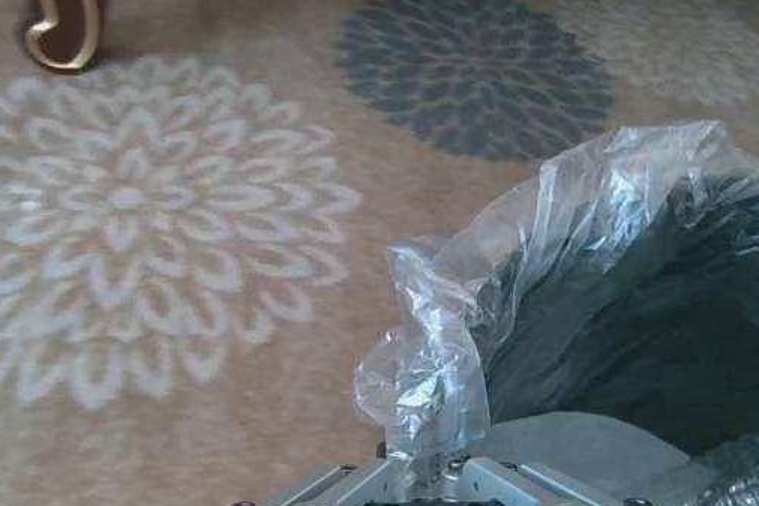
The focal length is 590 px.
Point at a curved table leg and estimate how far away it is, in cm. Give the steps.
Pixel: (62, 30)
Edges: (30, 9), (104, 9)
Span in pixels = 104 - 30 = 74 px
Actual span ~ 7.6 cm
Distance from the camera = focal length * actual span / span in pixels = 590 * 7.6 / 74 = 60.6 cm
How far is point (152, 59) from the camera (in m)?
0.691
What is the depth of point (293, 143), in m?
0.650
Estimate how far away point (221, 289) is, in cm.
53.6
